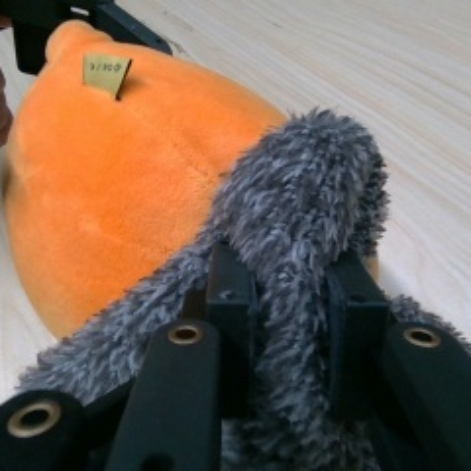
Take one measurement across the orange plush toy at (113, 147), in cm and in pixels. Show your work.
Actual size ≈ 9.4 cm
Edges: (18, 270), (181, 61)
Size in the image = √((181 - 18)² + (270 - 61)²) = 265 px
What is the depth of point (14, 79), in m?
0.38
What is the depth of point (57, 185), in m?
0.14
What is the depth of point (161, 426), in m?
0.05
